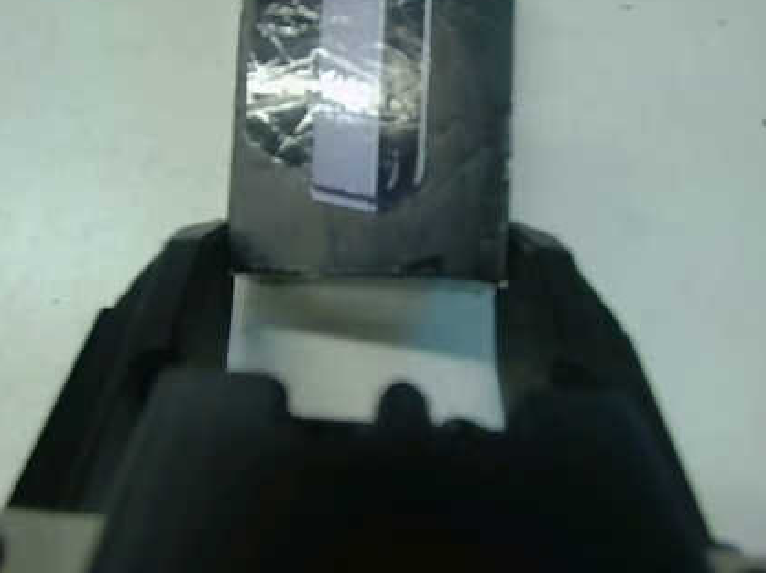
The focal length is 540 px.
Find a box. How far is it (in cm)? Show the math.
Location: (378, 4)
Edges: (240, 52), (511, 60)
Size in the image = √((511 - 240)² + (60 - 52)²) = 271 px
True size ≈ 5.5 cm
Depth = focal length × true size / size in the image = 540 × 5.5 / 271 = 11.0 cm
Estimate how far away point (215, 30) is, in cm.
16.4
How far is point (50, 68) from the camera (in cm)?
15.0
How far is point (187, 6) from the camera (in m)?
0.165
